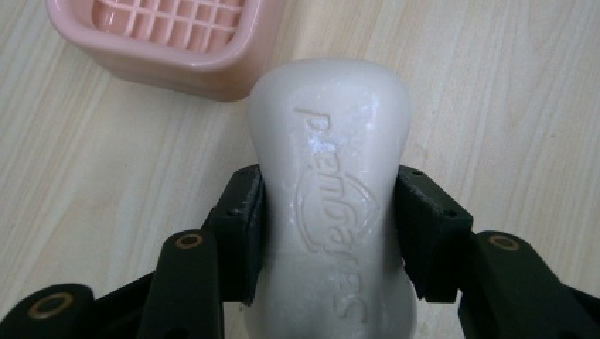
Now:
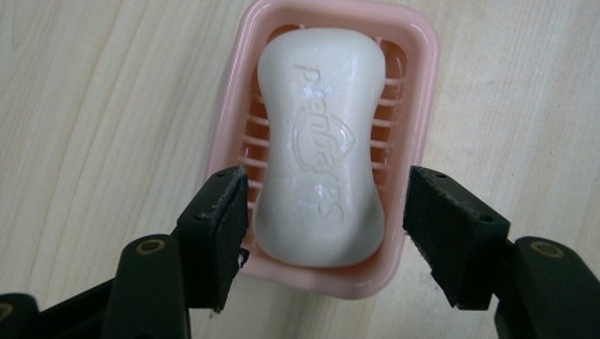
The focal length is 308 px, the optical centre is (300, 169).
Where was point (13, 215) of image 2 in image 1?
out of view
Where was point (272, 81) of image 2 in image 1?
moved
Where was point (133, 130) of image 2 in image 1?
out of view
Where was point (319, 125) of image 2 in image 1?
moved
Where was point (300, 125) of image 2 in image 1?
moved
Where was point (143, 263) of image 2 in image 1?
on the gripper
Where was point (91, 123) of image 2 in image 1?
out of view
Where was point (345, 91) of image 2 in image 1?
moved
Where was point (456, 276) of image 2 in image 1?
on the gripper
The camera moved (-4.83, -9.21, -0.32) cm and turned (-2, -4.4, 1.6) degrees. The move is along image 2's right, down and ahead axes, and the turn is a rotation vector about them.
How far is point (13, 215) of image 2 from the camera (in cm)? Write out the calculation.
In image 1: out of view, so can't triangulate
Estimated depth ~ 16.8 cm
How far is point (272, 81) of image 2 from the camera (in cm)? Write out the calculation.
In image 1: it moved, so can't triangulate
Estimated depth ~ 11.4 cm
